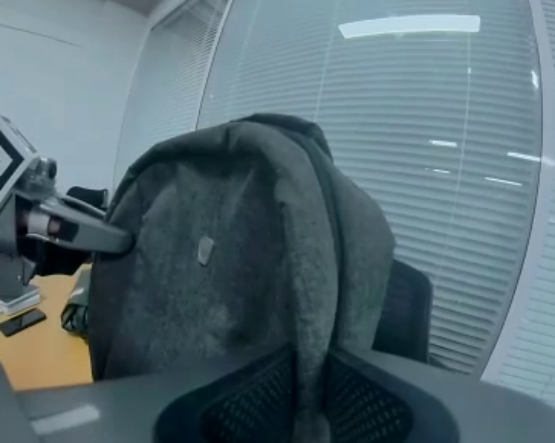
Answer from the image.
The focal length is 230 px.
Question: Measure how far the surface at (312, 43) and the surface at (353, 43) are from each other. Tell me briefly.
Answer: approx 13.7 centimeters

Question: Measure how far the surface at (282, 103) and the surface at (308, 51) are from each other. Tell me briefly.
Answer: approx 18.0 centimeters

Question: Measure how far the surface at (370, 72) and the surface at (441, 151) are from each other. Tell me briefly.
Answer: approx 26.9 centimeters

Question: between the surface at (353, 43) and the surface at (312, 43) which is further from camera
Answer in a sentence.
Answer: That's the surface at (312, 43).

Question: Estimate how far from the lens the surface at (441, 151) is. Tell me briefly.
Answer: Maybe 39.9 centimeters.

